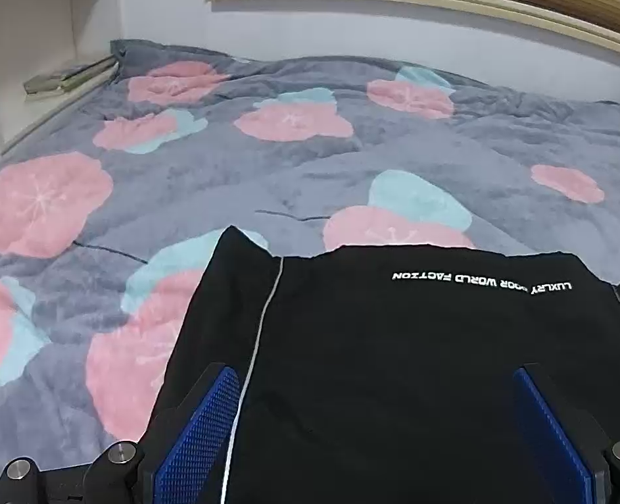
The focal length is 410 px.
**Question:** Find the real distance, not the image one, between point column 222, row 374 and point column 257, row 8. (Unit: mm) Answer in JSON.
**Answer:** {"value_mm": 1144}

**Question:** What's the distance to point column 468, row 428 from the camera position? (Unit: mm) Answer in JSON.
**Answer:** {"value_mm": 265}

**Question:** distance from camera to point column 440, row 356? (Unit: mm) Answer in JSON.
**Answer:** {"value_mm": 311}

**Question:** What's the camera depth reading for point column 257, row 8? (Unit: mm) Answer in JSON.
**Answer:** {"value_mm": 992}

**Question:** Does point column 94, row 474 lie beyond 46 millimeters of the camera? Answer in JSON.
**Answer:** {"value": true}

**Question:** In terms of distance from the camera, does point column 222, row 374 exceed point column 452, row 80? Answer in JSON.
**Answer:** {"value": false}

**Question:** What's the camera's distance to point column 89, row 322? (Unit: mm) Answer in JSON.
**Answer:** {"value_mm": 401}

